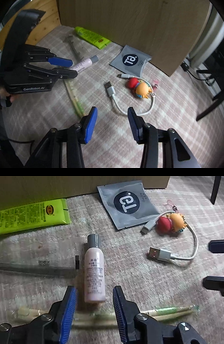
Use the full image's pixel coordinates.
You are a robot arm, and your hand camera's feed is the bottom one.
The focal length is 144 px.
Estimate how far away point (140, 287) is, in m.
0.15
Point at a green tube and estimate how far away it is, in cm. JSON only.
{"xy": [16, 219], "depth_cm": 15.6}
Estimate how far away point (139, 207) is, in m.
0.19
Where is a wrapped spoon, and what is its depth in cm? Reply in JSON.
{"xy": [14, 267], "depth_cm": 13.9}
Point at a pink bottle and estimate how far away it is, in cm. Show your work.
Position in the image: (94, 275)
Edges: (84, 268), (104, 268)
Span in pixels = 104 − 84 = 20 px
Physical span ≈ 1.9 cm
Depth = focal length × physical span ÷ span in pixels = 144 × 1.9 ÷ 20 = 13.7 cm
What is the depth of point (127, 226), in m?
0.18
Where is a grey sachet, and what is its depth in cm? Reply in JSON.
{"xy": [128, 202], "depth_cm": 19.0}
